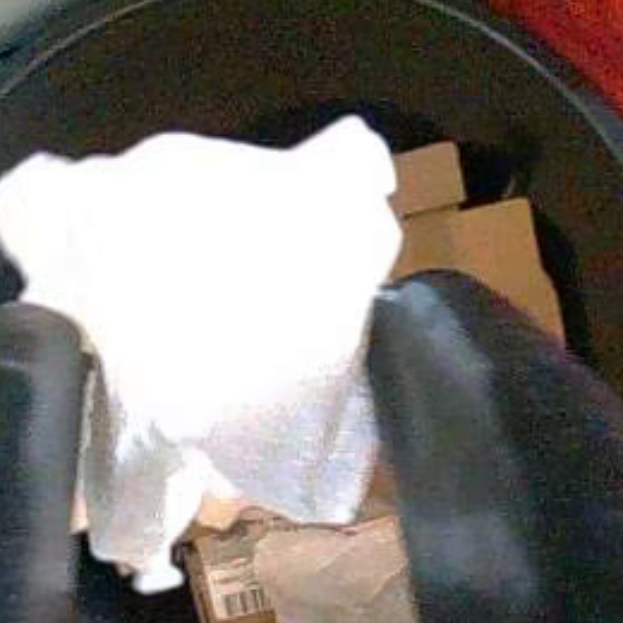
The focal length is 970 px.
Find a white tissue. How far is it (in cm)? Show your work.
Position in the image: (209, 264)
Edge pixels: (172, 133), (287, 516)
Apparent size = √((287 − 172)² + (516 − 133)²) = 400 px
True size ≈ 4.3 cm
Distance = focal length × true size ÷ apparent size = 970 × 4.3 ÷ 400 = 10.4 cm
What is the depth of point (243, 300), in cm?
9.6
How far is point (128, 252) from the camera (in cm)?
9.7
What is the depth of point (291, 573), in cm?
41.3
